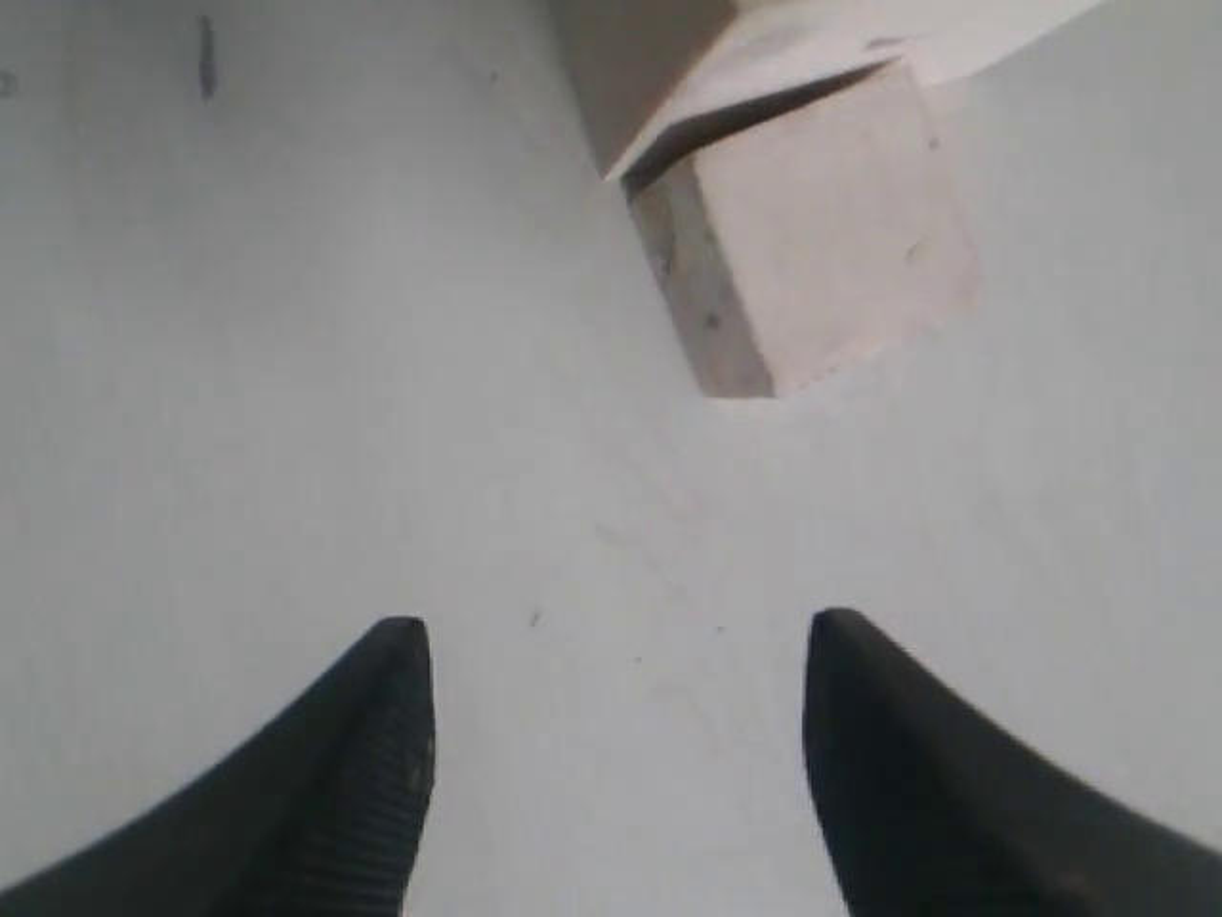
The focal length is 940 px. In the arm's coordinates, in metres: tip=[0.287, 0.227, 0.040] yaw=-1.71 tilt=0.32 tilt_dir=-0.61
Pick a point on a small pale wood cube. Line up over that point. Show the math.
Small pale wood cube: pixel (808, 239)
Where the gripper would land: (564, 573)
Gap right in the picture ~ 0.032 m
Gap up in the picture ~ 0.060 m
Picture right, in the arm's axes = (cos(yaw), sin(yaw)) = (cos(-1.71), sin(-1.71)) = (-0.139, -0.990)
Picture up, in the arm's axes = (-sin(yaw), cos(yaw)) = (0.990, -0.139)
Move = gap right * picture right + gap up * picture up = 0.032 * (-0.139, -0.990) + 0.060 * (0.990, -0.139) = (0.055, -0.040) m
Goal = tip + move = (0.287, 0.227) + (0.055, -0.040) = (0.342, 0.187) m
Distance to move = sqrt(0.055**2 + (-0.040)**2) = 0.068 m
Lined up before the move (within 0.02 m)? 0.068 >= 0.02, so no
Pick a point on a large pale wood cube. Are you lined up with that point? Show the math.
Large pale wood cube: pixel (655, 65)
Where the gripper would land: (564, 573)
Gap right in the picture ~ 0.006 m
Gap up in the picture ~ 0.082 m
Picture right, in the arm's axes = (cos(yaw), sin(yaw)) = (cos(-1.71), sin(-1.71)) = (-0.139, -0.990)
Picture up, in the arm's axes = (-sin(yaw), cos(yaw)) = (0.990, -0.139)
Move = gap right * picture right + gap up * picture up = 0.006 * (-0.139, -0.990) + 0.082 * (0.990, -0.139) = (0.080, -0.017) m
Goal = tip + move = (0.287, 0.227) + (0.080, -0.017) = (0.367, 0.210) m
Distance to move = sqrt(0.080**2 + (-0.017)**2) = 0.082 m
Lined up (within 0.02 m)? 0.082 >= 0.02, so no
